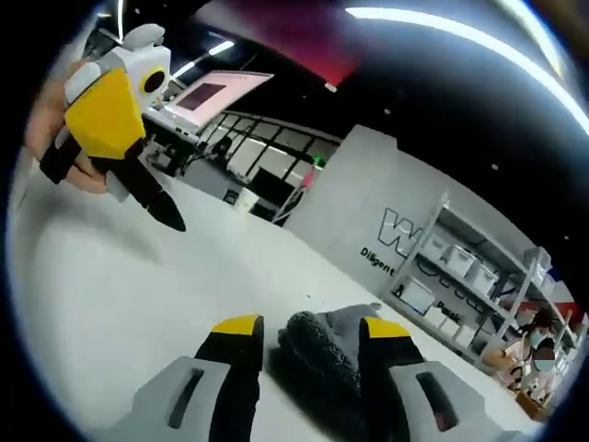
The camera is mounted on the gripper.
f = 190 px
> How far is the monitor at pixel x=207, y=96 from me, looking through this camera?
The monitor at pixel x=207, y=96 appears at a camera distance of 0.39 m.
> How far is the point at x=282, y=296 from me, looking through this camera?
The point at x=282, y=296 appears at a camera distance of 0.29 m.
> How far is the point at x=447, y=174 from me, looking through this camera?
The point at x=447, y=174 appears at a camera distance of 2.21 m.
> How far is the point at x=144, y=282 from me, looking through this camera?
The point at x=144, y=282 appears at a camera distance of 0.12 m.
> How far is the point at x=416, y=203 from me, looking through this camera?
The point at x=416, y=203 appears at a camera distance of 2.37 m.
